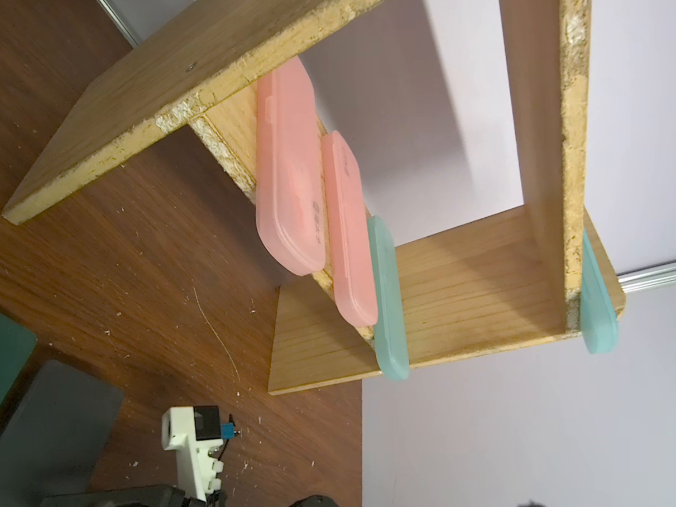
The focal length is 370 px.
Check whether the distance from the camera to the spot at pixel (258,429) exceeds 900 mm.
no
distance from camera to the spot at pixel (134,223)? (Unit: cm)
44.2 cm
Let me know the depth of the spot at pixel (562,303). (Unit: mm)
406 mm
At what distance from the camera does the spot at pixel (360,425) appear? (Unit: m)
0.859 m
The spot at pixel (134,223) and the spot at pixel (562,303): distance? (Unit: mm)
488 mm
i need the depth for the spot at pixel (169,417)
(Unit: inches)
12.3 in
